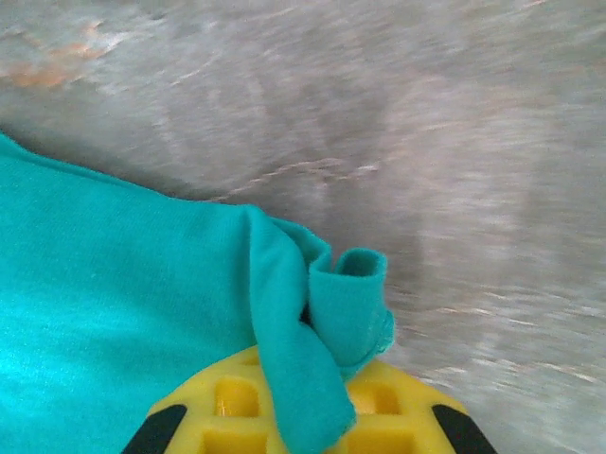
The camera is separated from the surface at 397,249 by 96 millimetres.
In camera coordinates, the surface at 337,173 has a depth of 92 millimetres.
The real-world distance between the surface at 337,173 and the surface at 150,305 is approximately 58 millimetres.
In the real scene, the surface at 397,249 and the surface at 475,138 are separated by 33 millimetres, point to point.
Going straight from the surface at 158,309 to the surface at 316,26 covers 79 millimetres.
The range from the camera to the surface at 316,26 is 85 millimetres.
